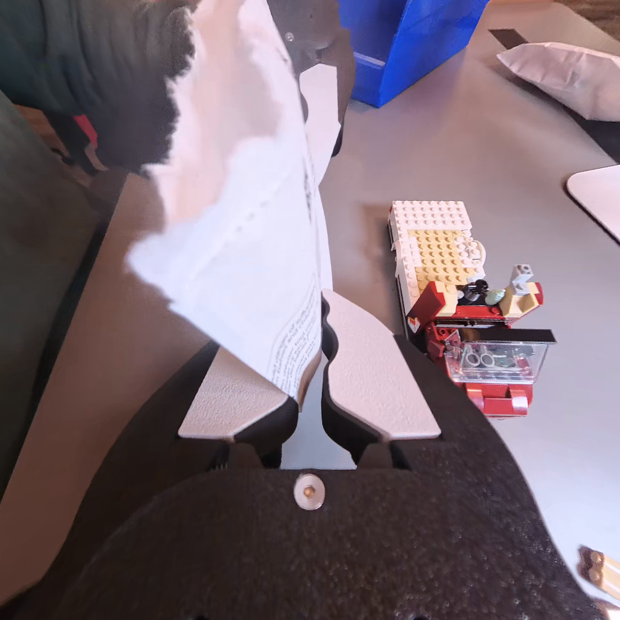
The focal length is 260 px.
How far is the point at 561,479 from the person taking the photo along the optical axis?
0.159m

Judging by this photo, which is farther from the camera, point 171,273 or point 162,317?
point 162,317

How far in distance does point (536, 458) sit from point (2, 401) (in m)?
0.343

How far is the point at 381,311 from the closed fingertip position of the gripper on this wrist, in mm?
91

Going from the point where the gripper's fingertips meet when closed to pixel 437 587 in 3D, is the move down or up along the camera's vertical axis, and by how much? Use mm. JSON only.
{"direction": "down", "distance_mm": 50}

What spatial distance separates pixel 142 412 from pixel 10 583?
182 mm

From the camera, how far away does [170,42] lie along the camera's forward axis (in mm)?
254

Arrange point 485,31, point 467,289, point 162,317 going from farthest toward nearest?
point 485,31, point 162,317, point 467,289

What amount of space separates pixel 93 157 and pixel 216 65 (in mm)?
962

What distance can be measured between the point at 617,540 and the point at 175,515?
0.237m

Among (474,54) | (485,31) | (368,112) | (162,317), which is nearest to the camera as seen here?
(162,317)

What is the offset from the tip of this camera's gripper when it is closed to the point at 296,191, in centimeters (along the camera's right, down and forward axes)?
(-0.3, -1.8, -8.6)

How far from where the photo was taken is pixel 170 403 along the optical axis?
0.232 feet

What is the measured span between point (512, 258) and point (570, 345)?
3.33 inches

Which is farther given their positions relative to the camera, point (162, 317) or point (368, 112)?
point (368, 112)

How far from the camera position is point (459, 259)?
0.698 feet

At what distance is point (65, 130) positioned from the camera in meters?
0.688

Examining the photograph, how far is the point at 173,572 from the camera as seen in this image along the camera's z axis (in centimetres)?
4.0

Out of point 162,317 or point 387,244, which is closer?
point 162,317

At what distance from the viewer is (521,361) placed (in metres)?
0.144

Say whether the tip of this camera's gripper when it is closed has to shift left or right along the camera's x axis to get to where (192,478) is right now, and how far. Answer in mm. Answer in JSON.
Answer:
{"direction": "left", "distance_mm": 25}

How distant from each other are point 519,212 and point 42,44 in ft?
1.621

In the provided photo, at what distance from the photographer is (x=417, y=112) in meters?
0.350

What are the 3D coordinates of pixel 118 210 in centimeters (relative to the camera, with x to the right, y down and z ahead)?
(-19.9, -10.3, 27.0)

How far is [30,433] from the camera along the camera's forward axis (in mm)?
174

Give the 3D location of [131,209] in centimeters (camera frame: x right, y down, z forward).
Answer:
(-18.6, -10.5, 27.1)

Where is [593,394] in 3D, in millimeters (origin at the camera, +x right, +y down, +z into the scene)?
(197, 59, 181)
